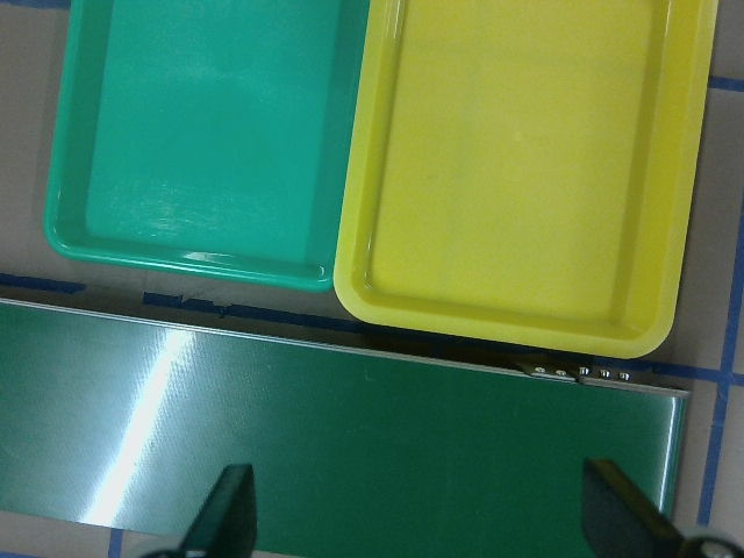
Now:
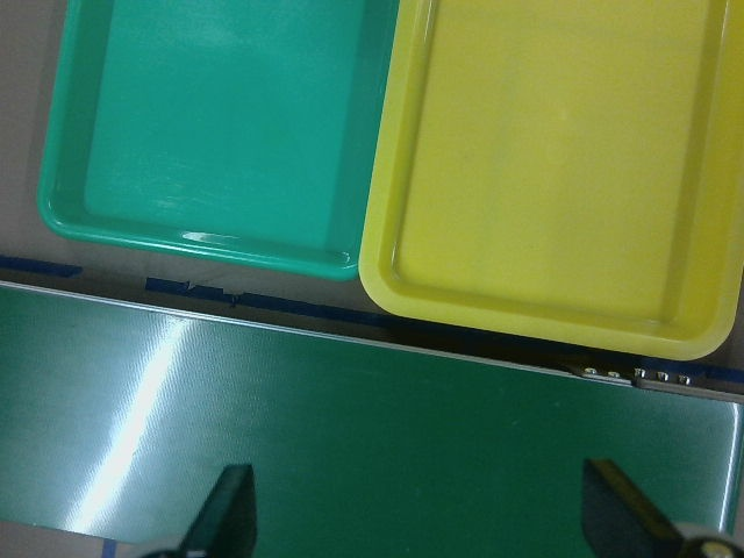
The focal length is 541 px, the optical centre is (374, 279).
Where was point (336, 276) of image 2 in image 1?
[313, 288]
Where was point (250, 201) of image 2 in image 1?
[236, 221]
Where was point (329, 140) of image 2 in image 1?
[306, 164]
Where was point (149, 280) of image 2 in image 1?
[146, 295]
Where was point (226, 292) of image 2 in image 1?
[215, 304]
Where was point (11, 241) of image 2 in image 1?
[19, 262]
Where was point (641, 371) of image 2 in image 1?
[584, 369]
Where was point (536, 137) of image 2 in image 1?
[494, 158]
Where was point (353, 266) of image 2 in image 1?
[329, 279]
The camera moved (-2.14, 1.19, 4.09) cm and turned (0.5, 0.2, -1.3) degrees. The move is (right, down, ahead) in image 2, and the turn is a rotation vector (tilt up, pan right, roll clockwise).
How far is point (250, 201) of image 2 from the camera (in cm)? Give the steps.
In image 1: (236, 221)
Lens distortion: small
Without the rotation = (236, 221) rotated by (-0.5, -0.2, 1.3) degrees = (235, 223)
Shift in y = 223 − 201 = 22 px
Pixels from centre = 223 − 279 = -56 px
Depth = (focal length × move down − pixels from centre × move ahead) ÷ shift = (541 × 1.19 − (-56) × 4.09) ÷ 22 = (643.79 − (-229.04)) ÷ 22 = 872.83 ÷ 22 = 39.7 cm
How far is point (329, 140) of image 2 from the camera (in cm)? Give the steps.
In image 1: (306, 164)
Lens distortion: small
Without the rotation = (306, 164) rotated by (-0.5, -0.2, 1.3) degrees = (307, 167)
Shift in y = 167 − 140 = 27 px
Pixels from centre = 167 − 279 = -112 px
Depth = (focal length × move down − pixels from centre × move ahead) ÷ shift = (541 × 1.19 − (-112) × 4.09) ÷ 27 = (643.79 − (-458.08)) ÷ 27 = 1101.87 ÷ 27 = 40.8 cm
